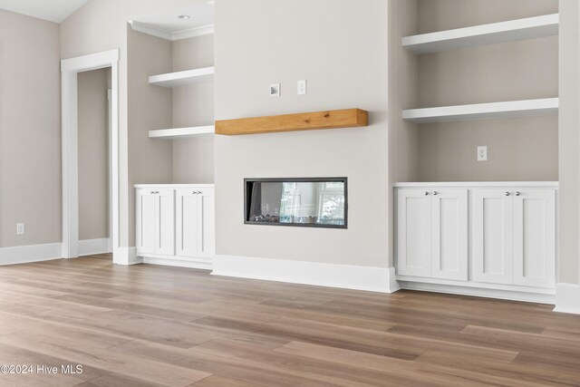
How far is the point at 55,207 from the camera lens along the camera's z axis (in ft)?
20.9

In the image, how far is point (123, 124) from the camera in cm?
581

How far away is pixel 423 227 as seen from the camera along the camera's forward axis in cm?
419

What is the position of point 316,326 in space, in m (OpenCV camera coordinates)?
(0.15, 0.74, 3.20)

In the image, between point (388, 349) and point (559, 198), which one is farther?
point (559, 198)

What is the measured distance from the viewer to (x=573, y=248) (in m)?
3.53

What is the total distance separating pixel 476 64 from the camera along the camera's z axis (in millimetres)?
4418

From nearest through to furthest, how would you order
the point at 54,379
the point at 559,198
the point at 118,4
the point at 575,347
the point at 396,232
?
the point at 54,379 < the point at 575,347 < the point at 559,198 < the point at 396,232 < the point at 118,4

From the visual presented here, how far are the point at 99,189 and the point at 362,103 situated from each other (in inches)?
151

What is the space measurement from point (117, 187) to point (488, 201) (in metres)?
3.70

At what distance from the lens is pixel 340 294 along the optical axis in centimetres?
415

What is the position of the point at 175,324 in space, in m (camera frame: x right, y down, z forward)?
(-0.66, 0.75, 3.27)

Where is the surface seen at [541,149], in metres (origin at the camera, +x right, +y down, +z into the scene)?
(1.82, -0.32, 4.14)

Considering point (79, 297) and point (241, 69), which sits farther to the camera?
point (241, 69)

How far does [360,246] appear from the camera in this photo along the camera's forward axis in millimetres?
4355

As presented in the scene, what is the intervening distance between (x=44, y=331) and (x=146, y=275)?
1945mm

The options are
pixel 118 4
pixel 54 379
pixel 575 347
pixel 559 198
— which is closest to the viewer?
pixel 54 379

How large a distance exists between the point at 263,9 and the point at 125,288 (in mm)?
2561

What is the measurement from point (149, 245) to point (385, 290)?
2632mm

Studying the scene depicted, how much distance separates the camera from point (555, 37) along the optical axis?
13.4 feet

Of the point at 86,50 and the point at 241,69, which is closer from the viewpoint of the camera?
the point at 241,69

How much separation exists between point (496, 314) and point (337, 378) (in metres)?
1.58

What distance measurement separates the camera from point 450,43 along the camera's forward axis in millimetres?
4312
